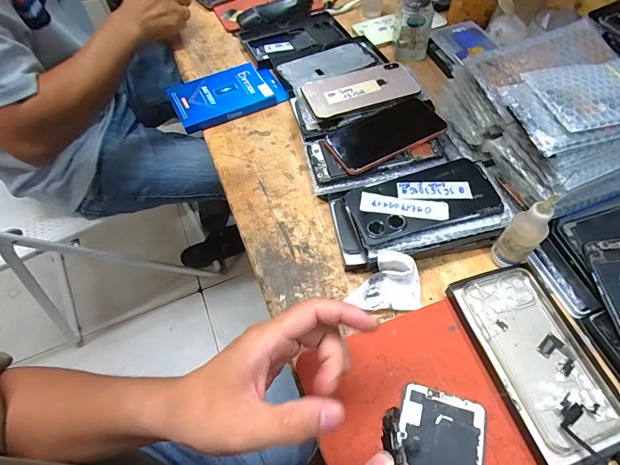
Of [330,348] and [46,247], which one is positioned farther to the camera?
[46,247]

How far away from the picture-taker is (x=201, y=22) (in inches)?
26.32

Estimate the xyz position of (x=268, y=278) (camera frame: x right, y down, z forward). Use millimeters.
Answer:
(-45, 50, 407)

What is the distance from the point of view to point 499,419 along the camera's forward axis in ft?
1.033

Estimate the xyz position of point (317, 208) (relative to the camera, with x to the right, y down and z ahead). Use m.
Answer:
(0.010, -0.030, 0.454)

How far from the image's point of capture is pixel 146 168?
2.342ft

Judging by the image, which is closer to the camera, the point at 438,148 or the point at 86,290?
the point at 438,148

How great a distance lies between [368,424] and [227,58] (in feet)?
1.945

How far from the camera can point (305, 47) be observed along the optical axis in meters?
0.618

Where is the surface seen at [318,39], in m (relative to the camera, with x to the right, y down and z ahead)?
(0.016, -0.333, 0.633)

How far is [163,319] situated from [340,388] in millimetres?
910

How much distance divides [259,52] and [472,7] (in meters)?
0.365

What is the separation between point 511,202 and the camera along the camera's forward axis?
407 mm

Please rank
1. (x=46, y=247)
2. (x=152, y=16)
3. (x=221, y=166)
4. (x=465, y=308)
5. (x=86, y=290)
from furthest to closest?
(x=86, y=290), (x=46, y=247), (x=152, y=16), (x=221, y=166), (x=465, y=308)

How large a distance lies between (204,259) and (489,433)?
100.0cm

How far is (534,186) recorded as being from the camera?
0.360m

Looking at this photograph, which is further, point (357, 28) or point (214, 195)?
point (214, 195)

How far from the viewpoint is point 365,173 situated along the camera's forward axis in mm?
442

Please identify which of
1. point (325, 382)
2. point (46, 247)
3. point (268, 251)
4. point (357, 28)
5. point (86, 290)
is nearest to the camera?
point (325, 382)

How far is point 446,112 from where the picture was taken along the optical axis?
46.3 centimetres

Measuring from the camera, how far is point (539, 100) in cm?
33.7

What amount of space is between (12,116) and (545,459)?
2.256 feet

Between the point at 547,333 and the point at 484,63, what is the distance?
11.44 inches
